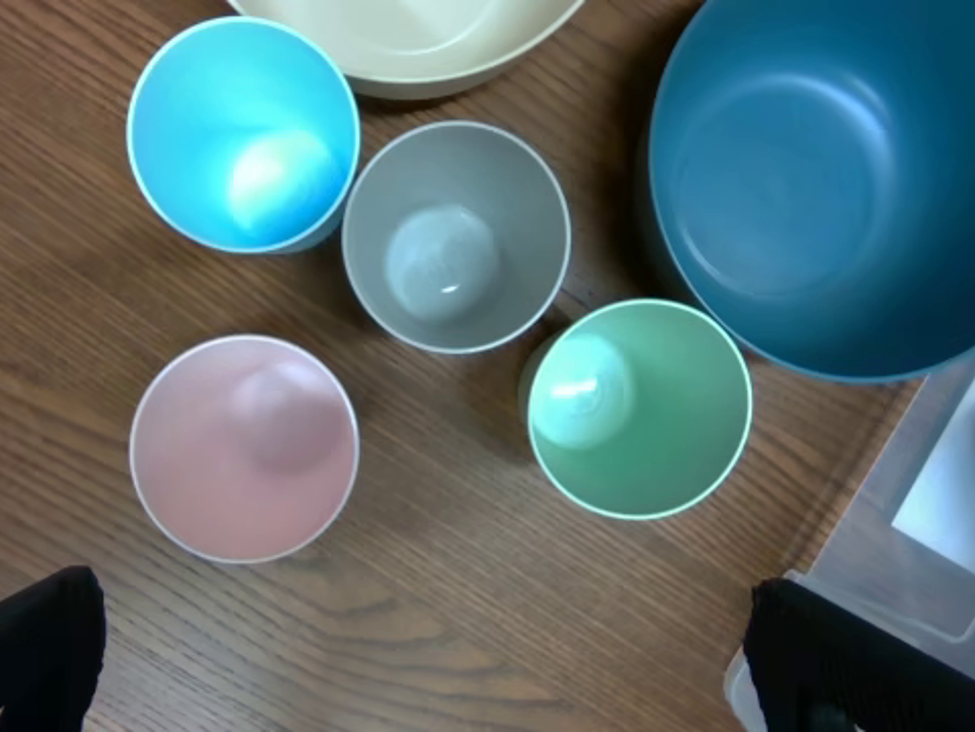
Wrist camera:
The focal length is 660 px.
**Question:** How far is the blue bowl located at [864, 125] laterally from where the fingertips are, in cm? Answer in JSON. Count right as positive.
**Answer:** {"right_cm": 20.2}

**Question:** Robot self-check: advance 7.3 centimetres in gripper direction; still short of the pink cup located at [246, 444]? Answer in JSON.
**Answer:** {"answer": true}

**Question:** left/right distance from the fingertips to the green cup located at [634, 385]
Report lengths in cm. Answer in JSON. Count right as positive.
**Answer:** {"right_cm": 9.4}

